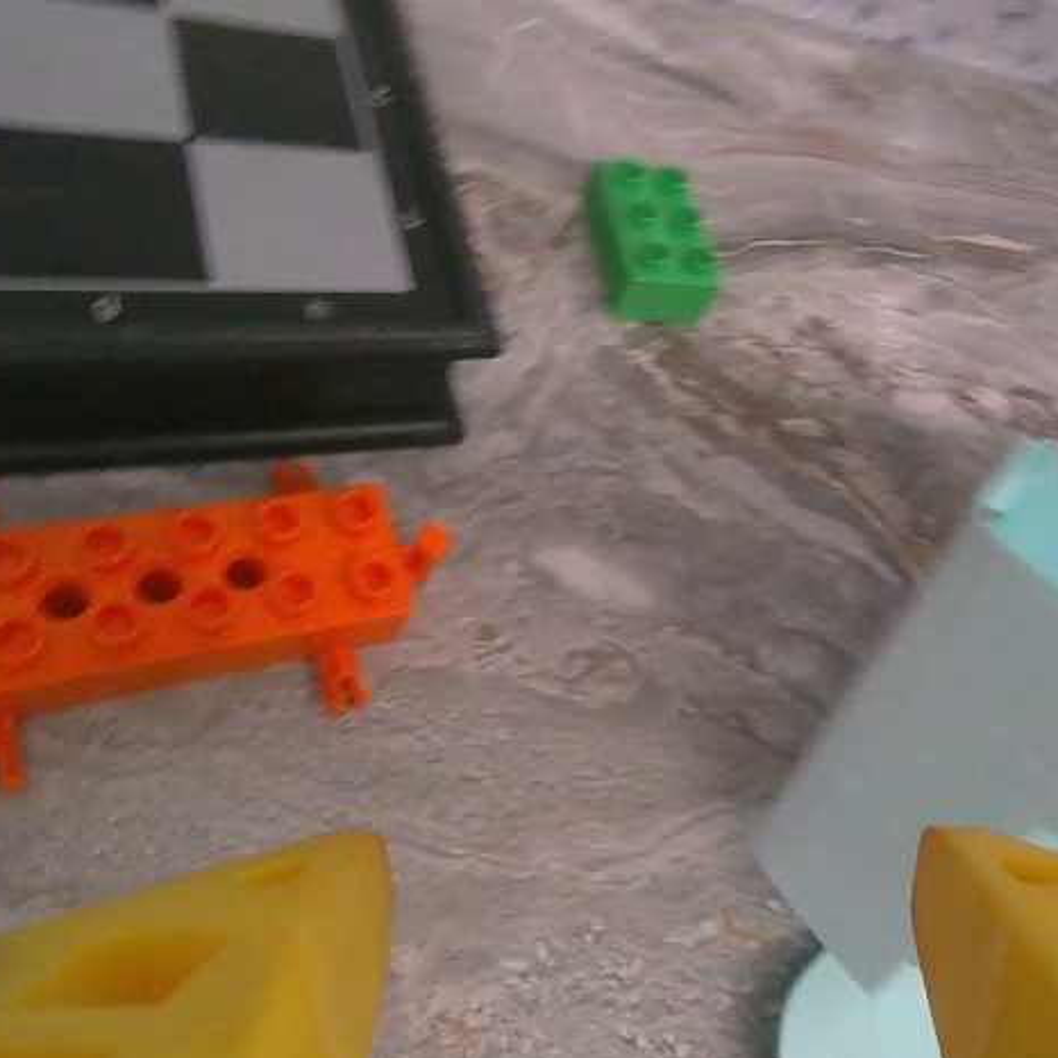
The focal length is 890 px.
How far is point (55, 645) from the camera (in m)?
0.163
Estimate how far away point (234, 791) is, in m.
0.181
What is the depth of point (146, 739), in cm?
17.9
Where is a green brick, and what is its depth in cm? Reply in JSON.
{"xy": [655, 239], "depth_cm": 27.2}
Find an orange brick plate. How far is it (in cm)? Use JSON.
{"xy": [153, 591], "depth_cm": 18.0}
